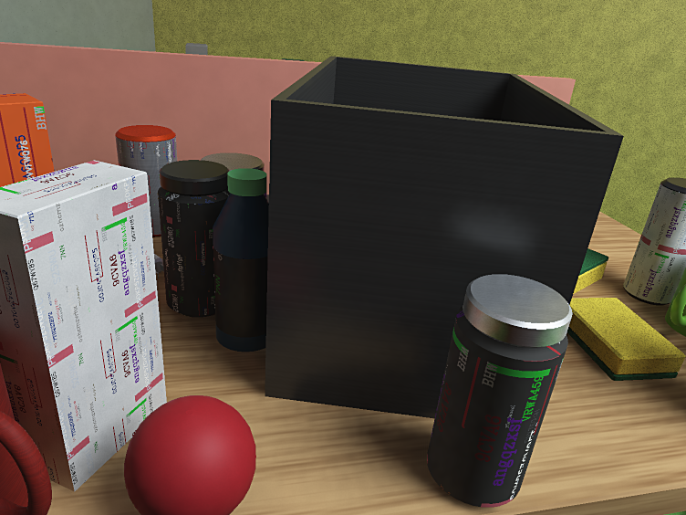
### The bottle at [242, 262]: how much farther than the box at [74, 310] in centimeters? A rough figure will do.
13 centimetres

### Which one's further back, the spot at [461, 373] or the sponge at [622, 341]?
the sponge at [622, 341]

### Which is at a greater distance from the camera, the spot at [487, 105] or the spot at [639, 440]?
the spot at [487, 105]

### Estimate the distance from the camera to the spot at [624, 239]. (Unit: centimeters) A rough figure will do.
75 centimetres

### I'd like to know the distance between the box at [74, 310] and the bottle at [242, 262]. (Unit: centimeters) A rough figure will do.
15 centimetres

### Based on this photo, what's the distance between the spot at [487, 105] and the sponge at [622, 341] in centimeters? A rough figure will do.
28 centimetres

